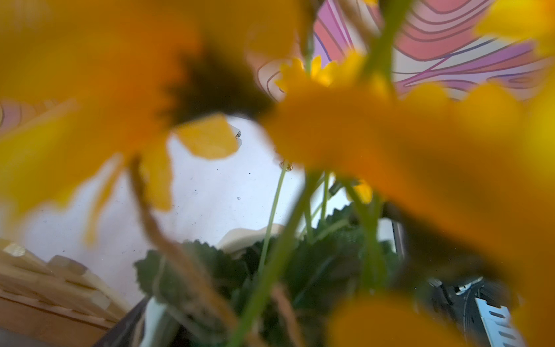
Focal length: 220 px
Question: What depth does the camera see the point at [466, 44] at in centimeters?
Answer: 40.5 centimetres

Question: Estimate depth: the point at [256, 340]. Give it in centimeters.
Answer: 6.8 centimetres

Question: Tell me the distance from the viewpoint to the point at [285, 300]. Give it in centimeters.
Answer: 8.2 centimetres

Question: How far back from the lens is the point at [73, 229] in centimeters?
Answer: 29.1 centimetres

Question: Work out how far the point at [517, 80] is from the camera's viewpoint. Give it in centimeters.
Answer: 41.6 centimetres

